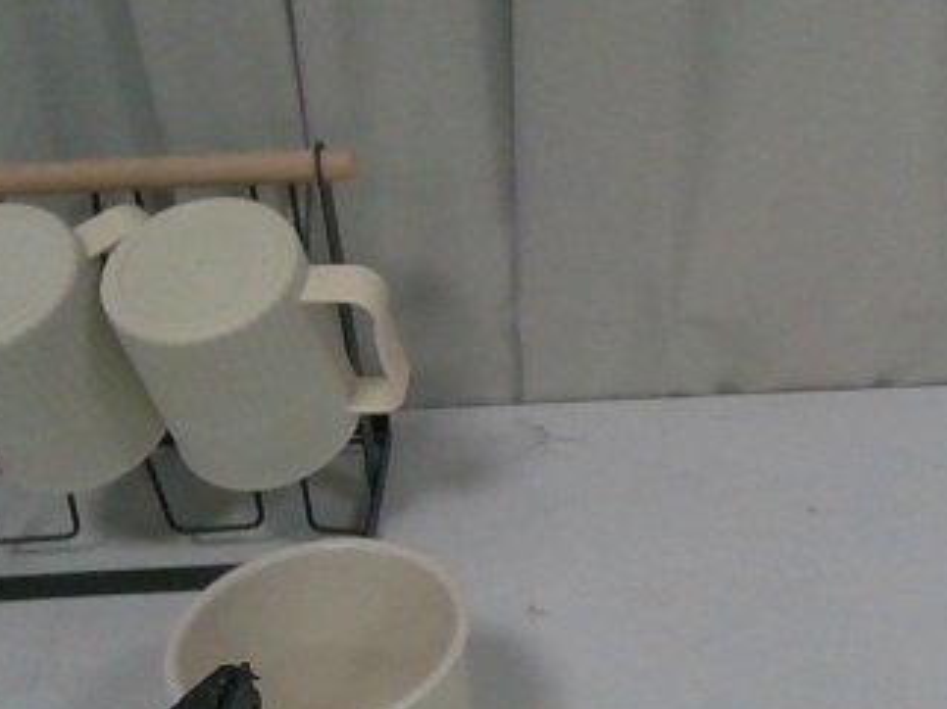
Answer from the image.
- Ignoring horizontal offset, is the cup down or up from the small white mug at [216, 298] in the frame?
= down
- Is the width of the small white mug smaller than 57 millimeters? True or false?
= False
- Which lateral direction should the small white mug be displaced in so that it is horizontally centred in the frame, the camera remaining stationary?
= right
